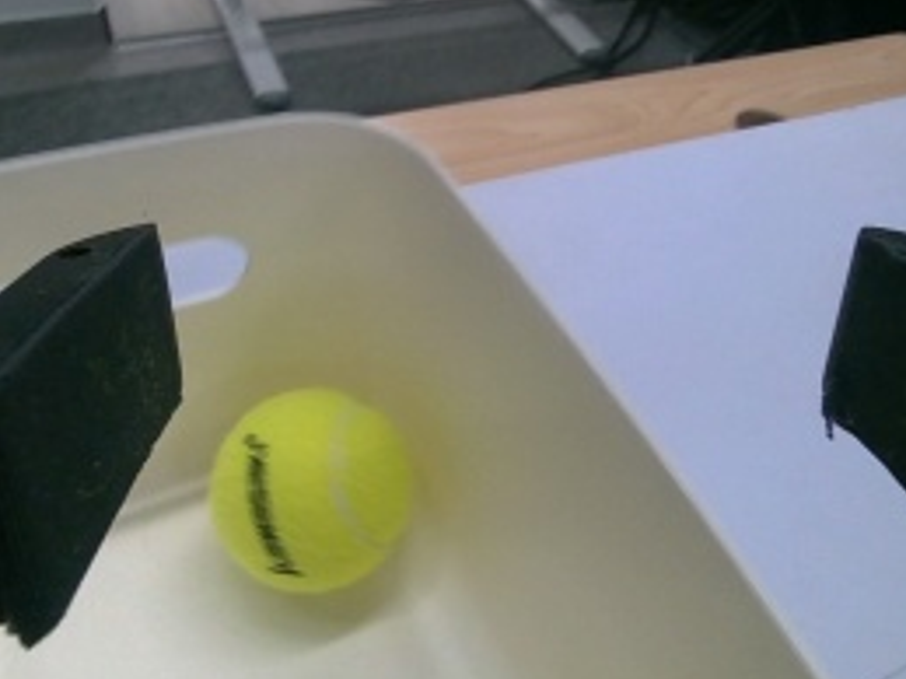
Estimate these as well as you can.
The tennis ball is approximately 6.4 centimetres in width.
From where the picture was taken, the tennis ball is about 23.7 centimetres away.
